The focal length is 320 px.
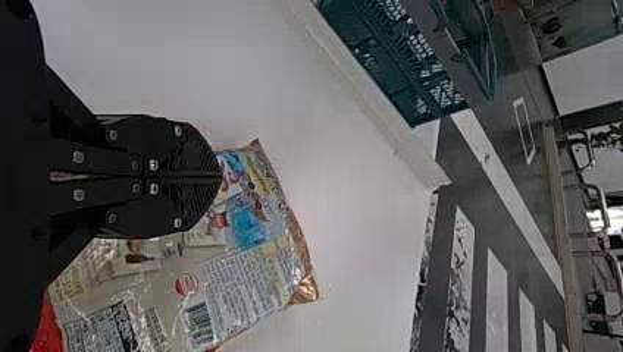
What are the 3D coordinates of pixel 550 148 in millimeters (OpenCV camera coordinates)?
(4962, -549, 6717)

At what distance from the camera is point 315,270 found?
38.7 centimetres

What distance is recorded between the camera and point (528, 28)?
8.057m

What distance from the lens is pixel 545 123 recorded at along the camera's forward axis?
24.994 feet

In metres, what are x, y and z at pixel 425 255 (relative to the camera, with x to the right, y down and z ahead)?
(0.727, 0.545, 2.126)

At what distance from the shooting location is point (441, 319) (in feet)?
6.967

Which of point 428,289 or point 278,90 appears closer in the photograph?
point 278,90

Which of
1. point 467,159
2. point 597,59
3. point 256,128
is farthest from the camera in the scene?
point 597,59

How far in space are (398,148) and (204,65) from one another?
1.235 ft

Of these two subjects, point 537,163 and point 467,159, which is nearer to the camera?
point 467,159

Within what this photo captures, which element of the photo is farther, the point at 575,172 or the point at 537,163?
the point at 575,172

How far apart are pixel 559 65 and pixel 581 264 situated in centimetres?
528.5

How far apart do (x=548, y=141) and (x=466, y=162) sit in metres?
5.245

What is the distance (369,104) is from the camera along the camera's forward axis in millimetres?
535

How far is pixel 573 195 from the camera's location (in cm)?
680.2

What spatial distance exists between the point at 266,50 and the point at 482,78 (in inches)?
15.37

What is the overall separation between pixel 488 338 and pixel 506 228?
1.429 meters

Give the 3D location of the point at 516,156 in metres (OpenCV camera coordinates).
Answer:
(2.950, -0.273, 4.678)

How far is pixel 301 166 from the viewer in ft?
1.340

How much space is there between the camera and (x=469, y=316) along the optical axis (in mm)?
2444

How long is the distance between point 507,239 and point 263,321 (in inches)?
154.87

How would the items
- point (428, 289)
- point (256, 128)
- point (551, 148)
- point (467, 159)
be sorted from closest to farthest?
point (256, 128) → point (428, 289) → point (467, 159) → point (551, 148)

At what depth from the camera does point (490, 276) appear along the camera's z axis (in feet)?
9.592
